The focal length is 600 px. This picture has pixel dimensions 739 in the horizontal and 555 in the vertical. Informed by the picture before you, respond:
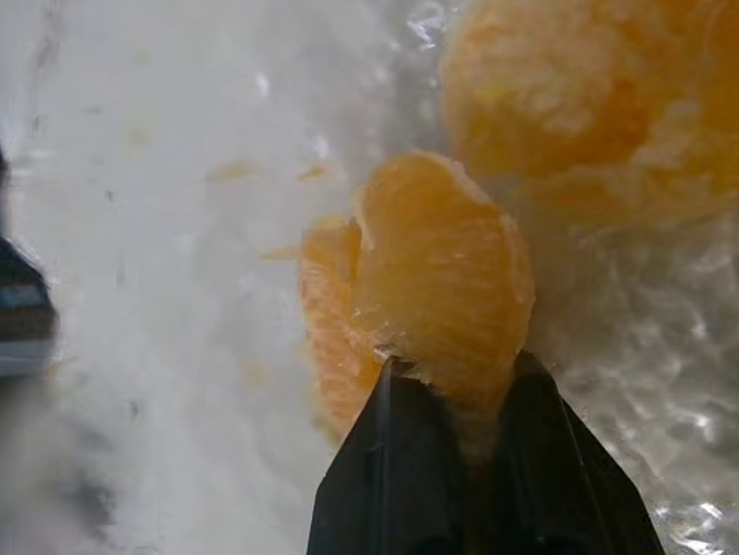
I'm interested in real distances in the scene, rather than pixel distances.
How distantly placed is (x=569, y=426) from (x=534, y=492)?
0.011 m

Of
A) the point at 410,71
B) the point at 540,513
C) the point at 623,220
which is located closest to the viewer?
the point at 540,513

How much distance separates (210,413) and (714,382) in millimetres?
151

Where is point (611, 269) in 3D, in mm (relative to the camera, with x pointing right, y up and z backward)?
(37, 1, -89)

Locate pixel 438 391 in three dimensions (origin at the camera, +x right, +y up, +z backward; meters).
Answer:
(0.008, -0.014, -0.073)

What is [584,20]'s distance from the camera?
0.255 feet

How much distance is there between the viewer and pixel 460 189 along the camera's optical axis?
0.241 ft

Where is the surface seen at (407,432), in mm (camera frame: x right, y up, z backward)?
(4, -18, -67)

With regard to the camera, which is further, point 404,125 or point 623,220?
point 404,125

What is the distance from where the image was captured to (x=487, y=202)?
0.072 meters

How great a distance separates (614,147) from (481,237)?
25 millimetres

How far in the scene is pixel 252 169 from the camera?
16.3cm

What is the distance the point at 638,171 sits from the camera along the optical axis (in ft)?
0.261

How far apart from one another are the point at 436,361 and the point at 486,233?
0.017m

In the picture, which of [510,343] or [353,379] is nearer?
[510,343]

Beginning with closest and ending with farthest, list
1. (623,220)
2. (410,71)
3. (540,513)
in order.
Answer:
(540,513), (623,220), (410,71)

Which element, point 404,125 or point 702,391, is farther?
point 404,125

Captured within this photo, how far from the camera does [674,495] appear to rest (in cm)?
9.2

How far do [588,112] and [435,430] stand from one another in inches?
1.85

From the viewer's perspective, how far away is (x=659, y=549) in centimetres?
5.9

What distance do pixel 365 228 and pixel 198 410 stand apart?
138 millimetres

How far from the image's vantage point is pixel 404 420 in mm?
68

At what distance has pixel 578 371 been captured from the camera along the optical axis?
98 millimetres
